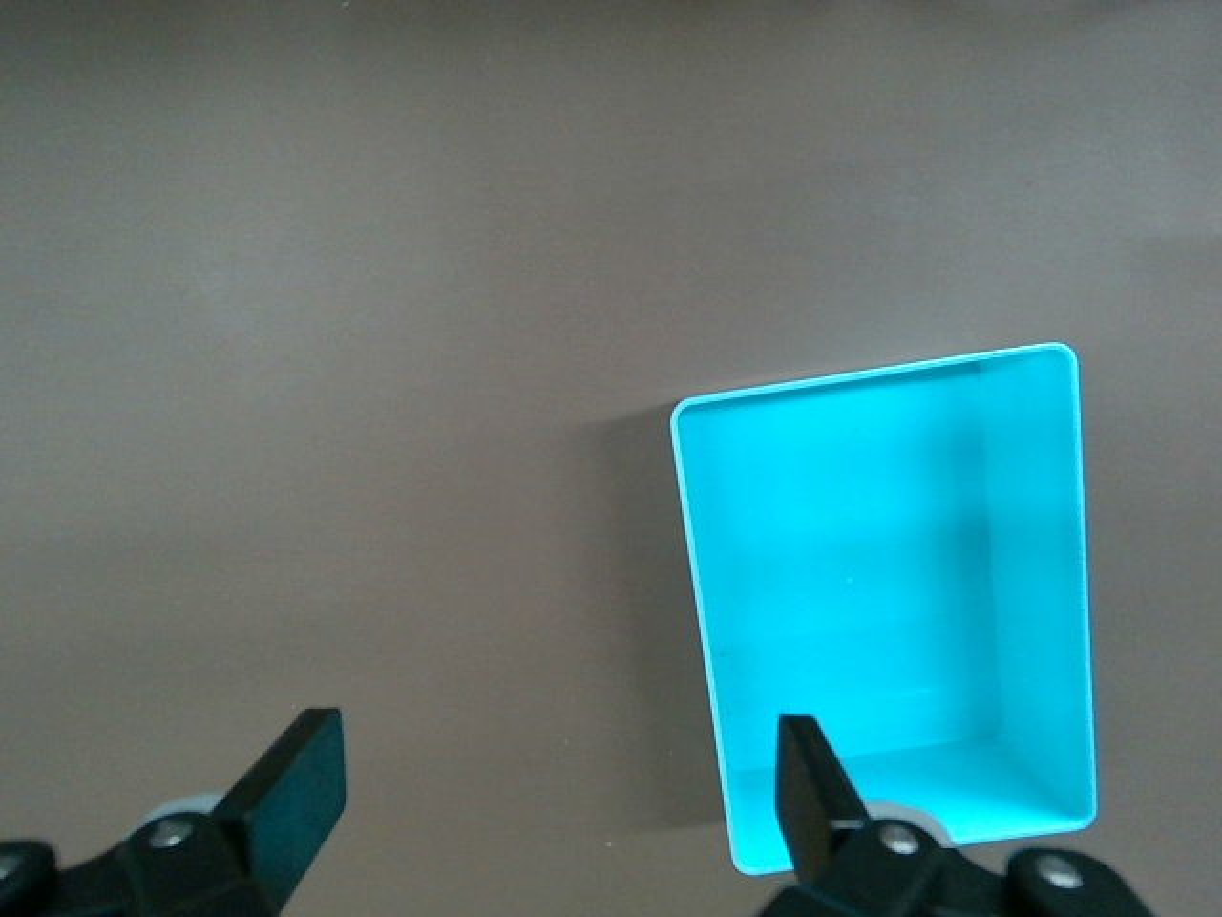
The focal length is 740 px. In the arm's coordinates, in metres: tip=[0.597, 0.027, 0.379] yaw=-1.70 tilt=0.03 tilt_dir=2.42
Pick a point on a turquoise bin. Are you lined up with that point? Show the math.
Turquoise bin: at (884, 520)
Where the gripper would land: (604, 469)
Gap right in the image ≈ 0.207 m
Gap up in the image ≈ -0.041 m
Image right, in the arm's axes = (cos(yaw), sin(yaw)) = (cos(-1.70), sin(-1.70)) = (-0.129, -0.992)
Image up, in the arm's axes = (-sin(yaw), cos(yaw)) = (0.992, -0.129)
Move = gap right × image right + gap up × image up = 0.207 × (-0.129, -0.992) + (-0.041) × (0.992, -0.129) = (-0.067, -0.200) m
Target = tip + move = (0.597, 0.027) + (-0.067, -0.200) = (0.530, -0.173) m
Length of the move = √((-0.067)² + (-0.200)²) = 0.211 m
Lined up (within 0.02 m)? 0.211 ≥ 0.02, so no
